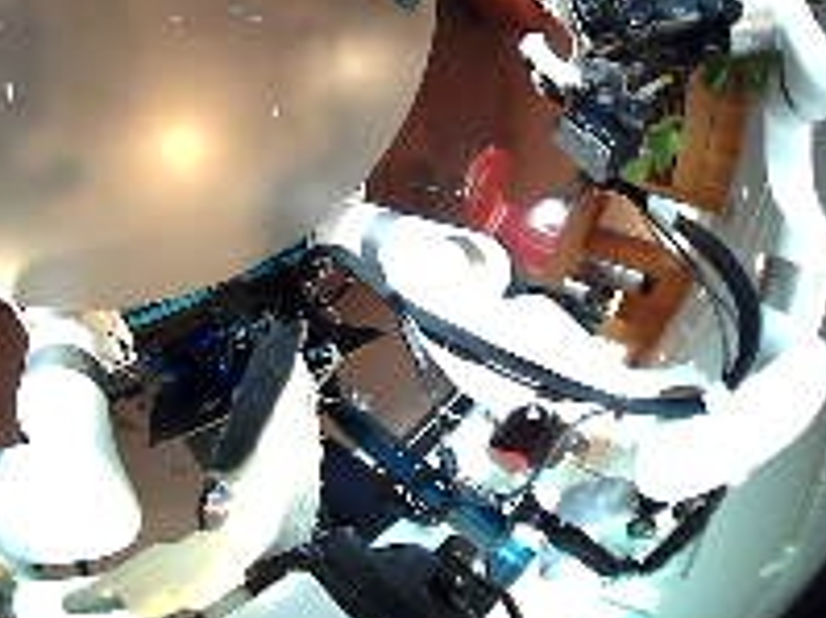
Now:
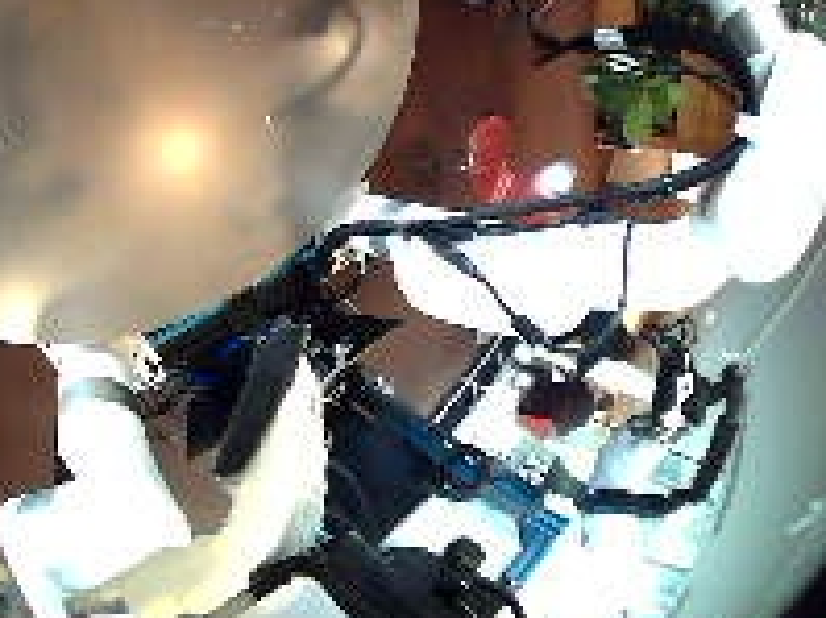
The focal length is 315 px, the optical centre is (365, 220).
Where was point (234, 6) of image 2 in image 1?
[259, 2]
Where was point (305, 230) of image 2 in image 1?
[299, 229]
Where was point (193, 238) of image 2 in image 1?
[188, 223]
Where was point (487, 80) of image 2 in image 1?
[492, 112]
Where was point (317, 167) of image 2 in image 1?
[317, 173]
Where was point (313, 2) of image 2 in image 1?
[334, 11]
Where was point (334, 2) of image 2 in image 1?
[354, 14]
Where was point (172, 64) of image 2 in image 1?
[192, 50]
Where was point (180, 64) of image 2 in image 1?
[200, 51]
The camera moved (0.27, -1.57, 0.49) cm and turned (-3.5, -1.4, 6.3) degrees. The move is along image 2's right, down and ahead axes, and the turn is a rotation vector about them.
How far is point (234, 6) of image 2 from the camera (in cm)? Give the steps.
Same point in image 1: (259, 2)
Lens distortion: too large to triangulate
Depth: about 29.7 cm
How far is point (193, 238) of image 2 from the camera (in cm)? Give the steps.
Same point in image 1: (188, 223)
Lens distortion: too large to triangulate
Depth: about 33.7 cm
